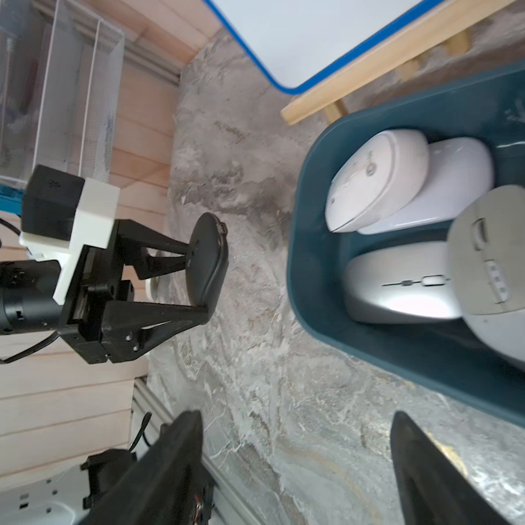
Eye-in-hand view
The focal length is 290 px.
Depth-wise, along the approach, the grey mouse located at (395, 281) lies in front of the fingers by 13.5 cm.
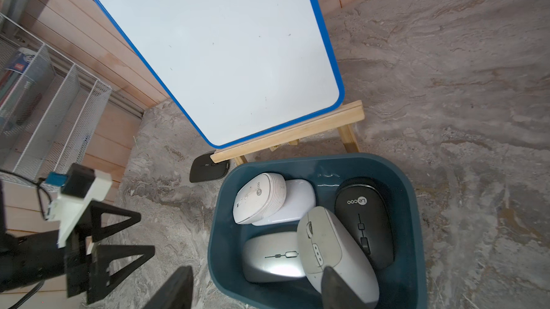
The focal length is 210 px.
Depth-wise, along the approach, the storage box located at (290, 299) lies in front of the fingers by 9.1 cm.
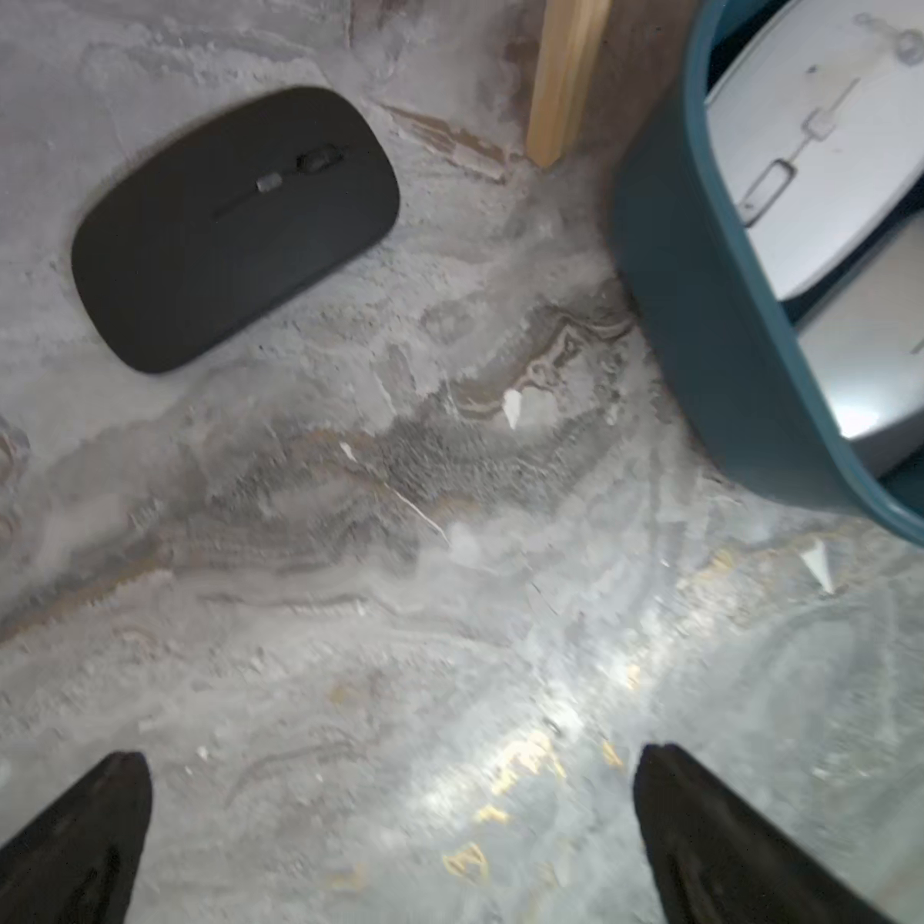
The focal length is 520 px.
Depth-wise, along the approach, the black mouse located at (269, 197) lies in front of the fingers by 12.1 cm.
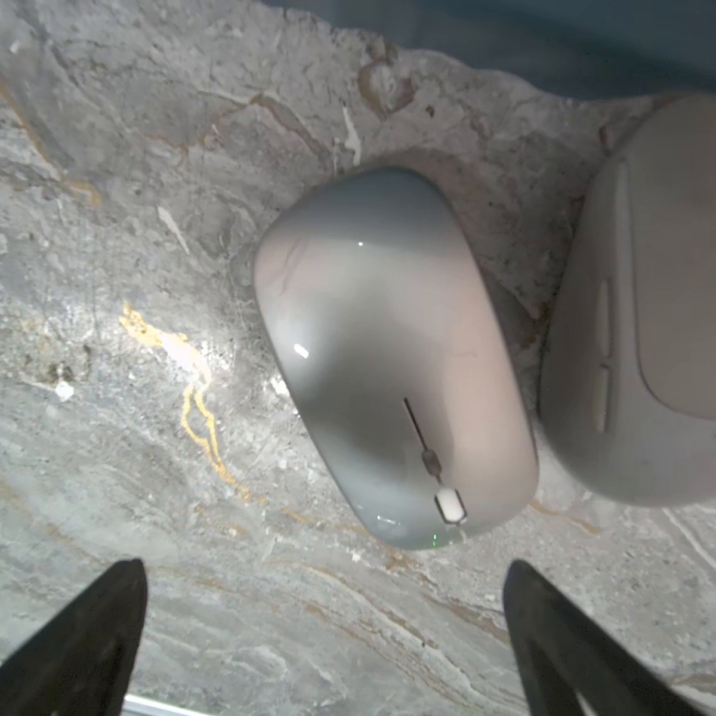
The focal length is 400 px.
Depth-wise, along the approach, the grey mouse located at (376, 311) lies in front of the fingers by 3.1 cm.
